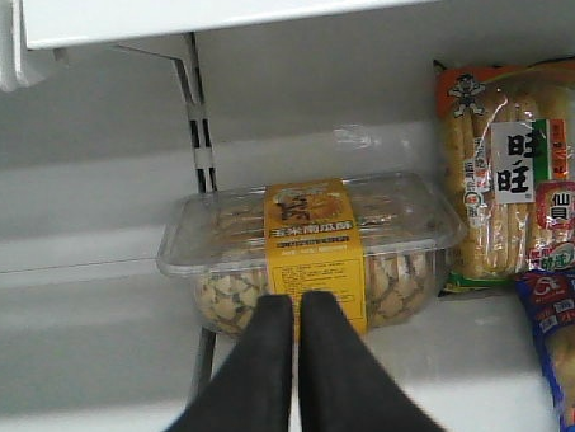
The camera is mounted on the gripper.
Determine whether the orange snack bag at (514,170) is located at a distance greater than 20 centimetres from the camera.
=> Yes
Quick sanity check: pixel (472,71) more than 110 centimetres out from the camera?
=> No
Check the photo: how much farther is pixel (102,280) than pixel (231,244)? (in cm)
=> About 15.5 centimetres
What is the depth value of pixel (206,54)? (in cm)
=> About 57.3 centimetres
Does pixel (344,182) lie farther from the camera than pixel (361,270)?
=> Yes
